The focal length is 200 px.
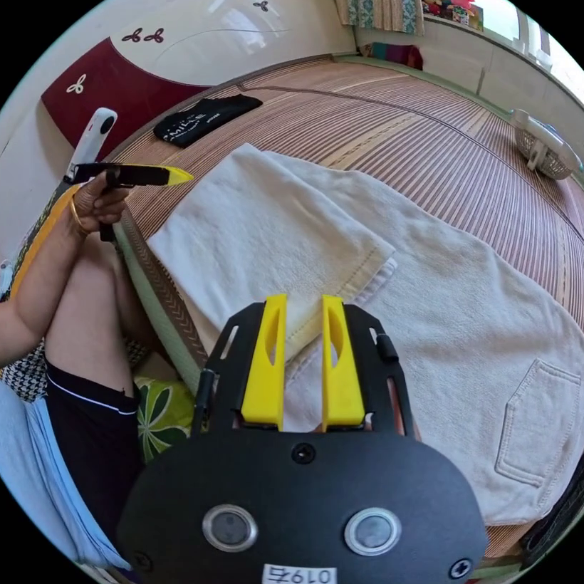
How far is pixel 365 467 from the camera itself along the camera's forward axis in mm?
38

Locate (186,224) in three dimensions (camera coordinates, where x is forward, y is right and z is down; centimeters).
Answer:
(32.9, -19.5, -12.4)

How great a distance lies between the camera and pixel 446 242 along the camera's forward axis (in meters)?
0.225

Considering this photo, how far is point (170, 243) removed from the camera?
32.0 cm

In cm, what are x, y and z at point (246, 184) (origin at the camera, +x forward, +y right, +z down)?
(31.6, -8.0, -18.6)

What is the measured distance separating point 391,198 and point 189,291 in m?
0.336

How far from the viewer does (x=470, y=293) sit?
19.9cm

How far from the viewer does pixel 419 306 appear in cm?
21.4

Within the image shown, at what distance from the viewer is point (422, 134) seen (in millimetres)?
359

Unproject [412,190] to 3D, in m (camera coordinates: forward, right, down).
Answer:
(0.294, 0.213, -0.185)

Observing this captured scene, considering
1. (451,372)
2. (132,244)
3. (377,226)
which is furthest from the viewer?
(132,244)

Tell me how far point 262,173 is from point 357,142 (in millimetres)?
253

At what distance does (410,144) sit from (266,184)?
367mm

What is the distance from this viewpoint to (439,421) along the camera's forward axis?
0.543 feet

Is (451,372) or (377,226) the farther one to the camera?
(377,226)

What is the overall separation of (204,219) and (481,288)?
0.447 metres

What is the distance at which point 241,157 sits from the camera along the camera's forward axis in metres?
0.350

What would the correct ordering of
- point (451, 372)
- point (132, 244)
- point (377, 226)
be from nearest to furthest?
point (451, 372)
point (377, 226)
point (132, 244)

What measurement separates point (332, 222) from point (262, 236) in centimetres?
10.5

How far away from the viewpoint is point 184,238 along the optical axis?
0.320 m

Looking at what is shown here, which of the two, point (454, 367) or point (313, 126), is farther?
point (313, 126)

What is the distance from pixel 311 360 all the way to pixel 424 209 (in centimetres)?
30.3

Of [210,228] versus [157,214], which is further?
[157,214]
